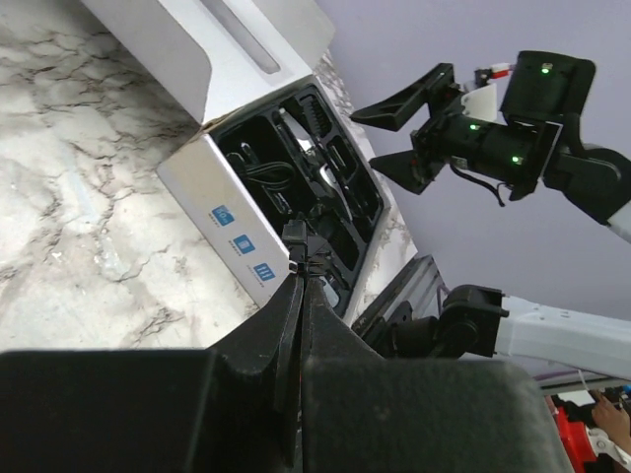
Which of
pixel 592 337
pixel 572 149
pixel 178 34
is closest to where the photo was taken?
pixel 178 34

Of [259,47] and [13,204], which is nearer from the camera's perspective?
[13,204]

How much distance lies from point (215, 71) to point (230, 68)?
0.025 meters

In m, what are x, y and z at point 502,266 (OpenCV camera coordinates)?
(0.357, 0.049, 0.744)

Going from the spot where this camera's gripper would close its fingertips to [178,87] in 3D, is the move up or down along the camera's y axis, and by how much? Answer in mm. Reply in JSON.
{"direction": "up", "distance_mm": 126}

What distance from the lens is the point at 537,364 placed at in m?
0.741

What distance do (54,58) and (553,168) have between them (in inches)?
17.09

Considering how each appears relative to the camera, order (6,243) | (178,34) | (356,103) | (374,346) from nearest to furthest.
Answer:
(6,243), (178,34), (374,346), (356,103)

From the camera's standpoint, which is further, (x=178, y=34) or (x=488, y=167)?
(x=488, y=167)

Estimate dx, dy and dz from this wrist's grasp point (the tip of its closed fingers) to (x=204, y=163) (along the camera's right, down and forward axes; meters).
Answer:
(-0.078, -0.077, 0.136)

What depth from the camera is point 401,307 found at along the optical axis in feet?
1.948

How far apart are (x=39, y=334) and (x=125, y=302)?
0.172 feet

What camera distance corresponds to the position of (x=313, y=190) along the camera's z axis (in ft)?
1.311

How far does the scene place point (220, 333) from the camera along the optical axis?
30.6 centimetres

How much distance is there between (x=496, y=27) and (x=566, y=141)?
0.391 m

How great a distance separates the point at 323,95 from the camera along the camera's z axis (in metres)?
0.495

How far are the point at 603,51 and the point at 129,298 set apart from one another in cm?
74.5

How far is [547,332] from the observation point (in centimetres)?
41.4

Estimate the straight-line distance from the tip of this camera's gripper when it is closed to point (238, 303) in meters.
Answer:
0.197

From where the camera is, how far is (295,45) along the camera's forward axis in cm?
48.9

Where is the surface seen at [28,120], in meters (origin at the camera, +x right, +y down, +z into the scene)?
(-0.183, -0.076, 0.240)

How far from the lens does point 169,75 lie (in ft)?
0.865

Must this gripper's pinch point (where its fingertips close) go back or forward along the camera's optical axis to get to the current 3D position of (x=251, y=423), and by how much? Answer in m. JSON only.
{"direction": "back", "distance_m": 0.096}

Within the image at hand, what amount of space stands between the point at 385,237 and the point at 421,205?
0.168 m

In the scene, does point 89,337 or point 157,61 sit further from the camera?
point 157,61

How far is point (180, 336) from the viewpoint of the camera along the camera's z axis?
27.7 centimetres

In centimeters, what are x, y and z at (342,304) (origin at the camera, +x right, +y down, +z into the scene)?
(2.3, 6.0, 36.3)
